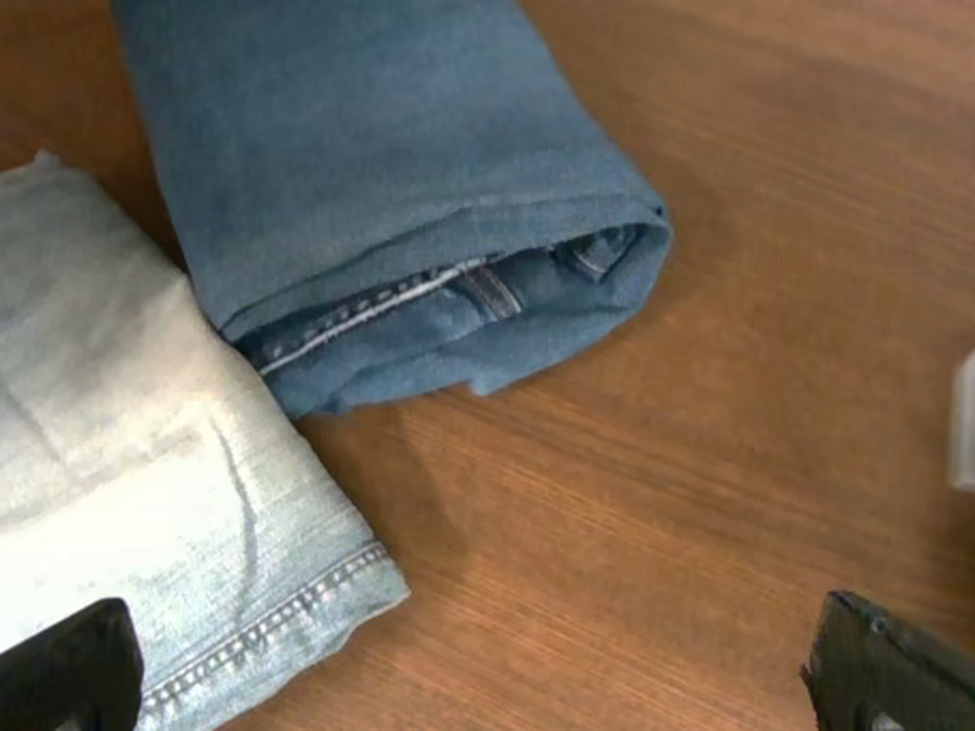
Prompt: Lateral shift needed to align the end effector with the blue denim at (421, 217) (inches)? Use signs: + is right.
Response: -1

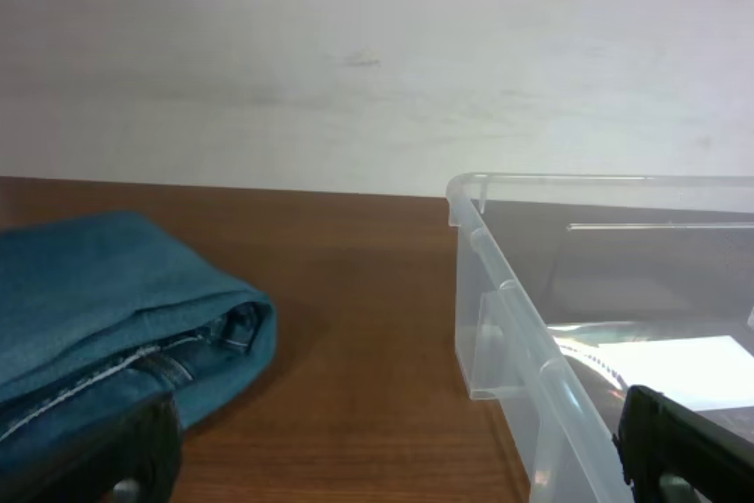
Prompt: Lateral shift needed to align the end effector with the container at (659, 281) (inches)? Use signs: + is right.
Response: 9

